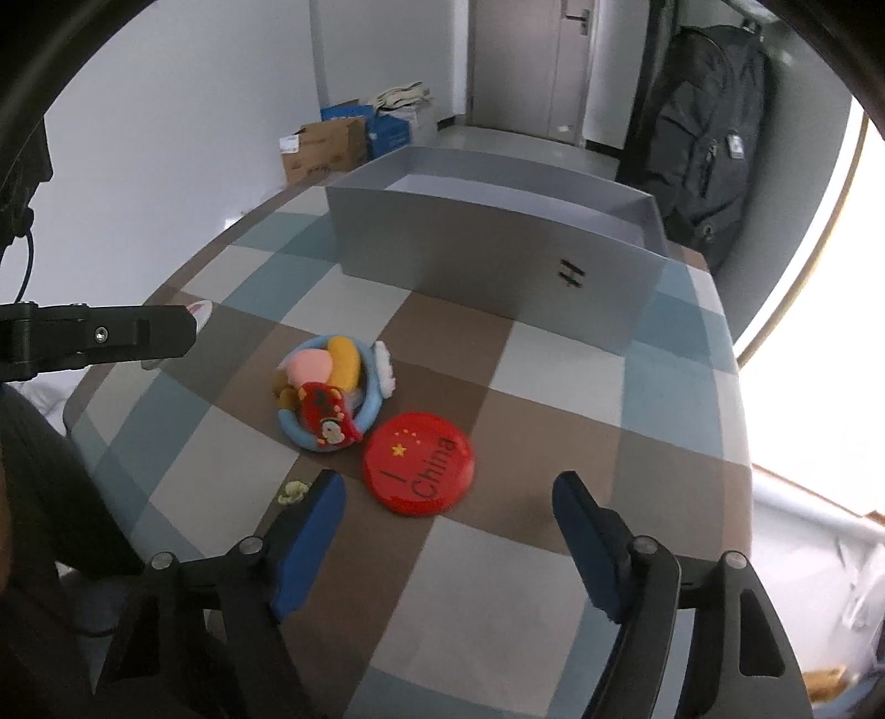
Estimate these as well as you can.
Can I get the width of the red badge at pixel <419, 458>?
A) 7.3 centimetres B) 4.2 centimetres C) 22.1 centimetres D) 12.7 centimetres

B

Which is the more distant of the grey box and the black backpack?
A) the grey box B) the black backpack

B

